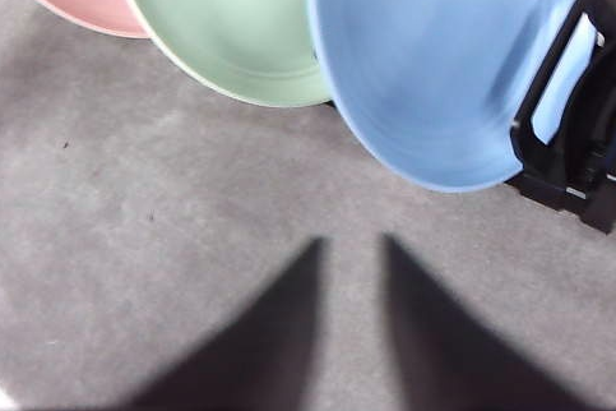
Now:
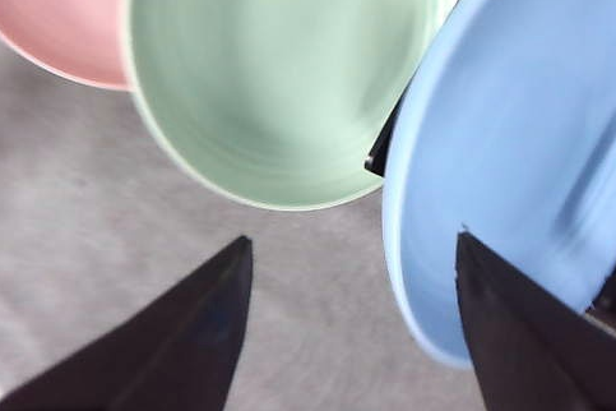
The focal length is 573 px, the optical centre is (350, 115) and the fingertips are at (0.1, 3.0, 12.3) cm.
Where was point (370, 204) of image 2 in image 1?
[329, 132]
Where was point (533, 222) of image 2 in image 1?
[465, 95]
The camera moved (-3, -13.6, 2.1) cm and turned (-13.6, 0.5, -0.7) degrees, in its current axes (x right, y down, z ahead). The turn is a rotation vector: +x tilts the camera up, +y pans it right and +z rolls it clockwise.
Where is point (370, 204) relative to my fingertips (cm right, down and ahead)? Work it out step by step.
Match in image 1: (329, 132)
Lens distortion: small
Without the rotation = (329, 132) rotated by (13.6, -0.5, 0.7) degrees = (324, -6)
Parallax in y = -6 - 204 = -210 px
Pixels from centre = -6 - 115 = -121 px
Depth = (focal length * move down - pixels from centre * move ahead) / parallax = (573 * (-13.6) - (-121) * 2.1) / (-210) = (-7792.8 - (-254.1)) / (-210) = -7538.7 / (-210) = 35.9 cm
Right of the camera = (x - centre x) * depth / focal length = (370 - 350) * 35.9 / 573 = 1.3 cm
Down from the camera = (y - centre y) * depth / focal length = (204 - 115) * 35.9 / 573 = 5.6 cm
From the fingertips = (right, down, depth) - fingertips = (1.3, 5.6, 35.9) - (0.1, 3.0, 12.3) = (1.2, 2.6, 23.6) cm
Between the fingers? no
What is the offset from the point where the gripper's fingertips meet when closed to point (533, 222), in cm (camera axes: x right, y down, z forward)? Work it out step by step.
Match in image 1: (465, 95)
Lens distortion: small
Without the rotation = (465, 95) rotated by (13.6, -0.5, 0.7) degrees = (465, -43)
Parallax in y = -43 - 222 = -265 px
Pixels from centre = -43 - 115 = -158 px
Depth = (focal length * move down - pixels from centre * move ahead) / parallax = (573 * (-13.6) - (-158) * 2.1) / (-265) = (-7792.8 - (-331.8)) / (-265) = -7461 / (-265) = 28.2 cm
Right of the camera = (x - centre x) * depth / focal length = (533 - 350) * 28.2 / 573 = 9.0 cm
Down from the camera = (y - centre y) * depth / focal length = (222 - 115) * 28.2 / 573 = 5.3 cm
From the fingertips = (right, down, depth) - fingertips = (9.0, 5.3, 28.2) - (0.1, 3.0, 12.3) = (8.9, 2.3, 15.9) cm
Between the fingers? no
